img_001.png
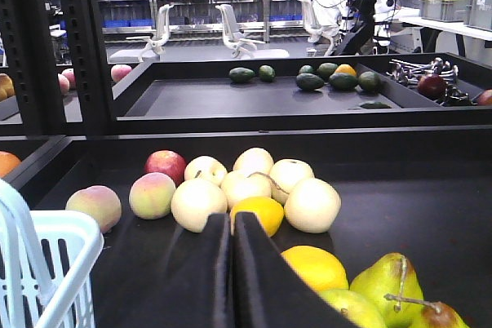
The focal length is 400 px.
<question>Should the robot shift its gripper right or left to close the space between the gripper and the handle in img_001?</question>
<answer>left</answer>
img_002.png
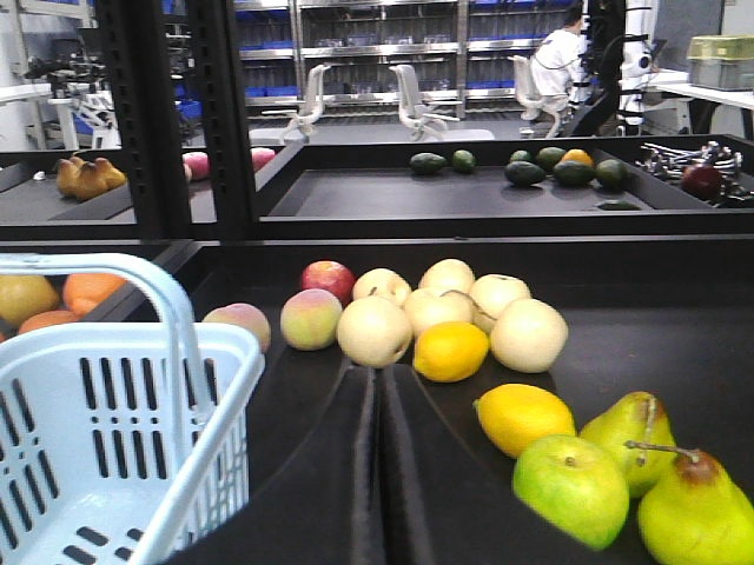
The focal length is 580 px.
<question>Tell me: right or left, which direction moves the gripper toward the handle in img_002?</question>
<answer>left</answer>
